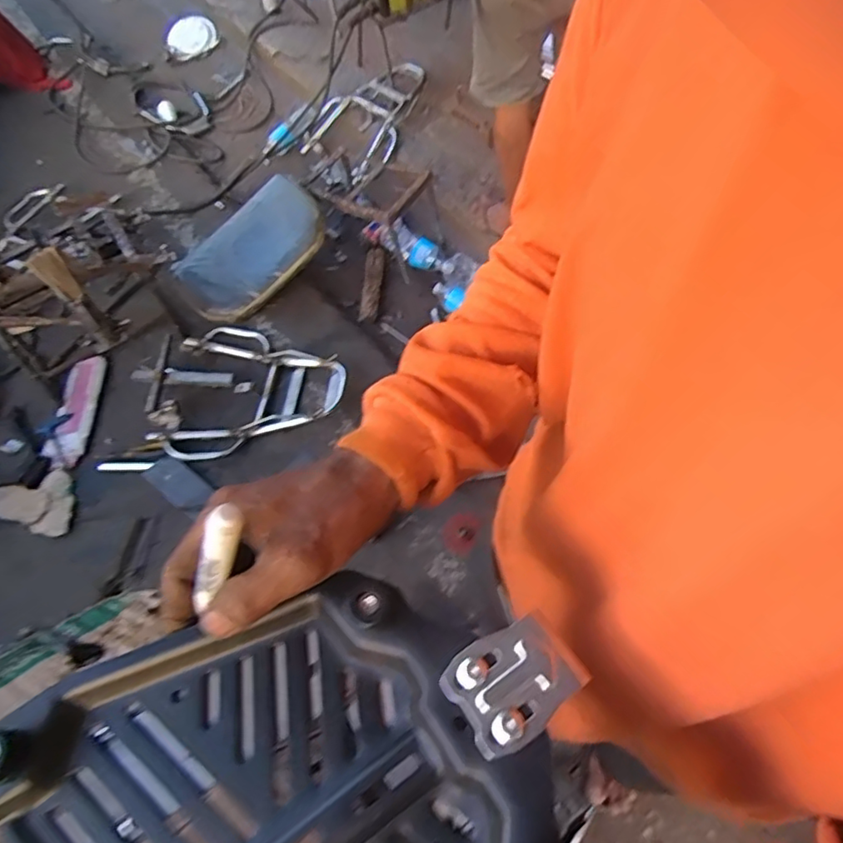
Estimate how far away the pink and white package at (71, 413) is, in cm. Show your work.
Edges: (94, 356), (57, 468)
Physical size ~ 32.3 cm
Size in pixels = sqrt((94 - 57)**2 + (468 - 356)**2) = 118 px
Focal length ~ 580 px
Distance from the camera = focal length * physical size / size in pixels = 580 * 32.3 / 118 = 158.8 cm
